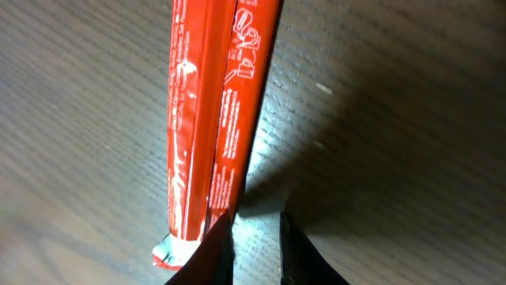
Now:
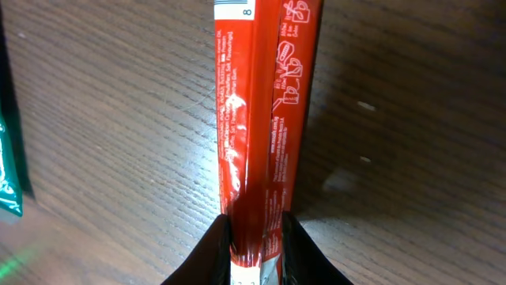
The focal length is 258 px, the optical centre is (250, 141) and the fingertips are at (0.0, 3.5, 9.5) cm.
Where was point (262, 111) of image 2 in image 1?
[214, 80]
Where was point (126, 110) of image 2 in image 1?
[83, 69]
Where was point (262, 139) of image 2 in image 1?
[212, 109]
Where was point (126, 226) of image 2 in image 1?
[80, 193]
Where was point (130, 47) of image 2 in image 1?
[91, 1]
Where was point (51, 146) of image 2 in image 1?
[5, 100]
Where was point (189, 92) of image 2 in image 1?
[149, 56]
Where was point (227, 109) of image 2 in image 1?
[177, 75]
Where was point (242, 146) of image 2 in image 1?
[191, 114]
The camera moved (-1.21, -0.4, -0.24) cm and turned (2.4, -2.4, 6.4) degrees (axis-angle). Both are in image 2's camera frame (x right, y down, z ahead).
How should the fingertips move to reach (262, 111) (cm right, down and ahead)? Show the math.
In image 1: (214, 80)
Lens distortion: small
With the camera's turn undone = (214, 80) rotated by (-2.4, 2.4, -6.4) degrees = (219, 95)
Disparity in x = 219 - 262 = -43 px
Pixels from centre = 219 - 250 = -31 px
Depth = (focal length * move right - pixels from centre * move ahead) / disparity = (258 * (-1.21) - (-31) * (-0.24)) / (-43) = (-312.18 - 7.44) / (-43) = -319.62 / (-43) = 7.4 cm
Right of the camera = (x - centre x) * depth / focal length = (262 - 250) * 7.4 / 258 = 0.3 cm
Down from the camera = (y - centre y) * depth / focal length = (111 - 141) * 7.4 / 258 = -0.9 cm
From the fingertips = (right, down, depth) - fingertips = (0.3, -0.9, 7.4) - (0.0, 3.5, 9.5) = (0.3, -4.4, -2.1) cm
Would the fingertips close on that exact spot? no
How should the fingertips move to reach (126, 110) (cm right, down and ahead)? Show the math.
In image 1: (83, 69)
Lens distortion: small
With the camera's turn undone = (83, 69) rotated by (-2.4, 2.4, -6.4) degrees = (93, 100)
Disparity in x = 93 - 126 = -33 px
Pixels from centre = 93 - 250 = -157 px
Depth = (focal length * move right - pixels from centre * move ahead) / disparity = (258 * (-1.21) - (-157) * (-0.24)) / (-33) = (-312.18 - 37.68) / (-33) = -349.86 / (-33) = 10.6 cm
Right of the camera = (x - centre x) * depth / focal length = (126 - 250) * 10.6 / 258 = -5.1 cm
Down from the camera = (y - centre y) * depth / focal length = (110 - 141) * 10.6 / 258 = -1.3 cm
From the fingertips = (right, down, depth) - fingertips = (-5.1, -1.3, 10.6) - (0.0, 3.5, 9.5) = (-5.1, -4.8, 1.1) cm
Would the fingertips close on that exact spot? no
